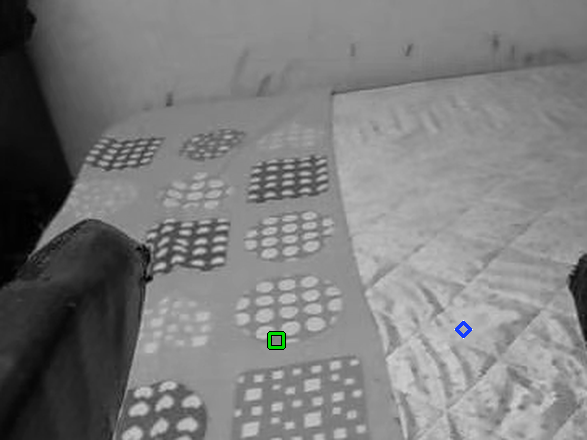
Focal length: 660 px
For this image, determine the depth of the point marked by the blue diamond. 28.4 in
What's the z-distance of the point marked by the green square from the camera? 29.4 in
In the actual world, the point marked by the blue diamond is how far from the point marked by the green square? 8.2 in
